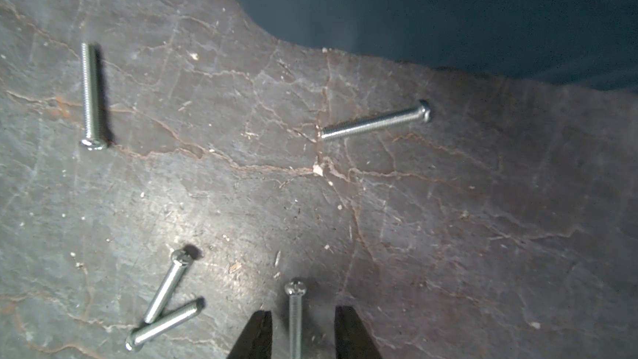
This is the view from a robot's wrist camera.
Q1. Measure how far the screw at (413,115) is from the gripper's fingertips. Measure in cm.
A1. 9.0 centimetres.

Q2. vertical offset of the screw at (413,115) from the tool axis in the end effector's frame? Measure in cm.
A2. 6.8 centimetres up.

